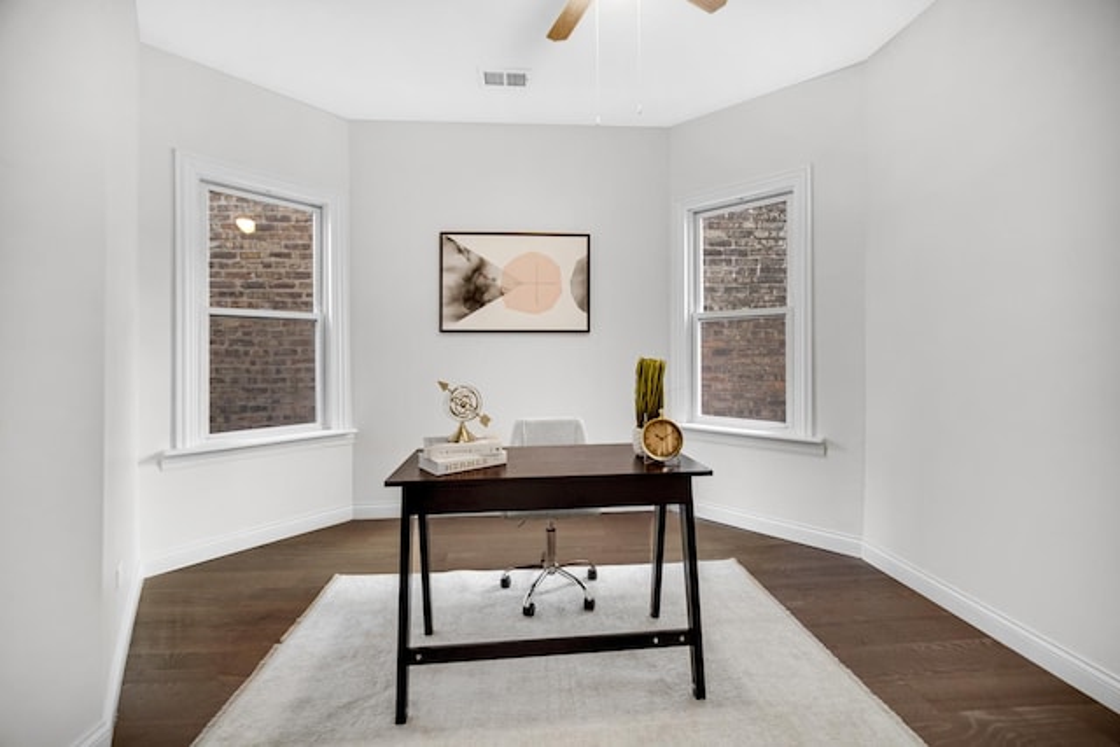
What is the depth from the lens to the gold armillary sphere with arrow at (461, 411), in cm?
217.6
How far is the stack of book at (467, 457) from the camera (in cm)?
206.4
